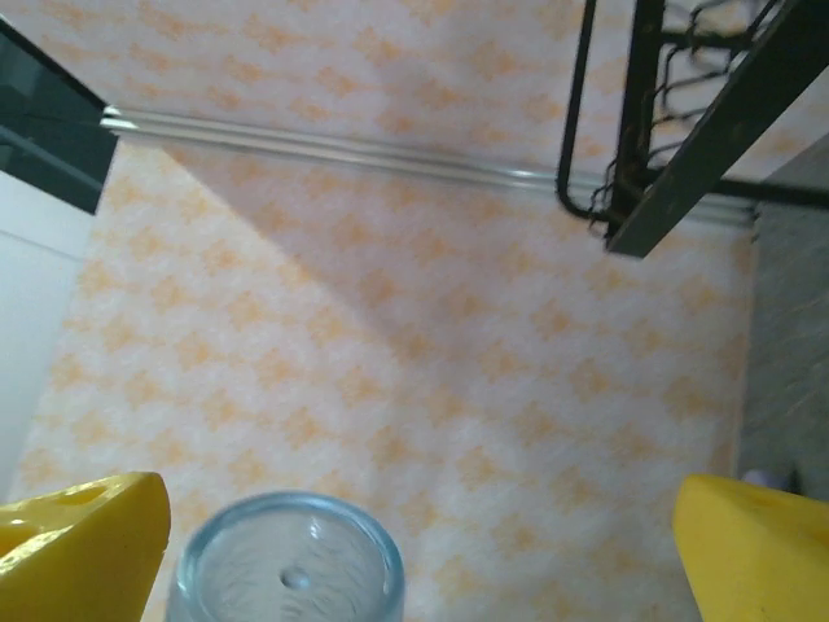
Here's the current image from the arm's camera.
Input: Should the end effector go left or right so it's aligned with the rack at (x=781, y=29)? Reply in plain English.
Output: With respect to the fingers, the rack is located on the right.
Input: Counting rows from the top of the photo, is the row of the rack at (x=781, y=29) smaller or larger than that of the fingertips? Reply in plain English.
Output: The row number is smaller for the rack at (x=781, y=29).
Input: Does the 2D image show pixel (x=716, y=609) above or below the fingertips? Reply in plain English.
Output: Pixel (x=716, y=609) appears below the fingertips in the 2D image.
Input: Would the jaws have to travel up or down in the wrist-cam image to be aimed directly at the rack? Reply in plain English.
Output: To point straight at the rack, the robot's hand shifts in its camera picture up.
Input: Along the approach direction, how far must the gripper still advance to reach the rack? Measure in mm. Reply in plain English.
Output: Along the tool axis, the rack sits beyond the tool tip by 76 mm.
